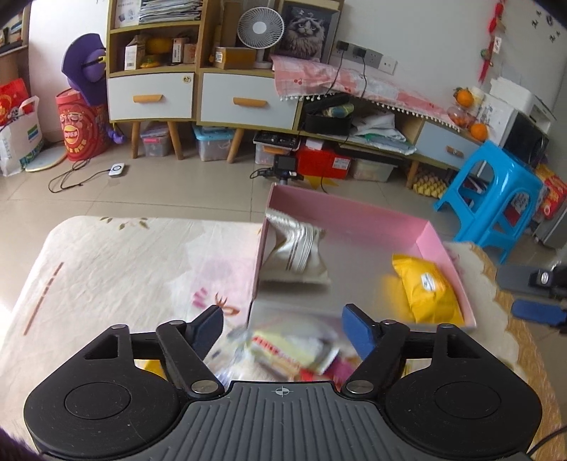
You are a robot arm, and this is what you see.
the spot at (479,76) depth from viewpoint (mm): 928
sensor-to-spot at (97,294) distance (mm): 231
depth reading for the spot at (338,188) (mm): 1080
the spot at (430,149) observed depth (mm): 1017
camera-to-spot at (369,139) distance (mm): 976
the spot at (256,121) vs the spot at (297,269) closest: spot at (297,269)
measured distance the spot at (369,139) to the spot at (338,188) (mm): 248
